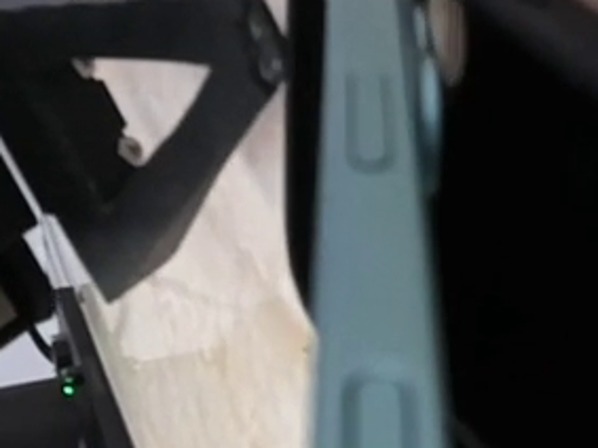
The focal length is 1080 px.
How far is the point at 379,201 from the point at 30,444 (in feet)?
1.585

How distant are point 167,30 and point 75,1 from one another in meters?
0.023

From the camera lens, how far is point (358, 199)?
79 mm

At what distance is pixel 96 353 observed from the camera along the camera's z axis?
563mm

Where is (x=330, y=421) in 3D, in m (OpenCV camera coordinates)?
(0.002, 0.012, 0.062)

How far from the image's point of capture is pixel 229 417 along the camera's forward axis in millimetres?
306

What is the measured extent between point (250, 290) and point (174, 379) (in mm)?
125

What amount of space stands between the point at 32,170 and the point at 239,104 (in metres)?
0.063

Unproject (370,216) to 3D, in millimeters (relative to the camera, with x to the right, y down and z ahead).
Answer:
(5, -1, 77)

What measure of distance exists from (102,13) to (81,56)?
1.1 cm

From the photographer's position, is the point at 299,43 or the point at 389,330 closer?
the point at 389,330

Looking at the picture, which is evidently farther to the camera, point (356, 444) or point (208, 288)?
point (208, 288)

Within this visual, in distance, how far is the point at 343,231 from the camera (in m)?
0.076

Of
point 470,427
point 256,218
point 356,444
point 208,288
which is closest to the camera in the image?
point 356,444

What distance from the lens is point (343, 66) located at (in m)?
0.096

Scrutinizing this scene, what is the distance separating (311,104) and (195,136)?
0.089ft

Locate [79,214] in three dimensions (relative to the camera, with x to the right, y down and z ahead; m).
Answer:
(-0.045, -0.002, 0.221)

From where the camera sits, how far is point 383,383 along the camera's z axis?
2.48 inches

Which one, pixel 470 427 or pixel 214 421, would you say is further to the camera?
pixel 214 421

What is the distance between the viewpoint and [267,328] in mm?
255

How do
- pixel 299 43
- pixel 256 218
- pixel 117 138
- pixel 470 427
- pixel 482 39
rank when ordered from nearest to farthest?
pixel 482 39 < pixel 470 427 < pixel 299 43 < pixel 117 138 < pixel 256 218

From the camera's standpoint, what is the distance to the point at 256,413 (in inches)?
10.91

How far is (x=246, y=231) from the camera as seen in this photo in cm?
26.1
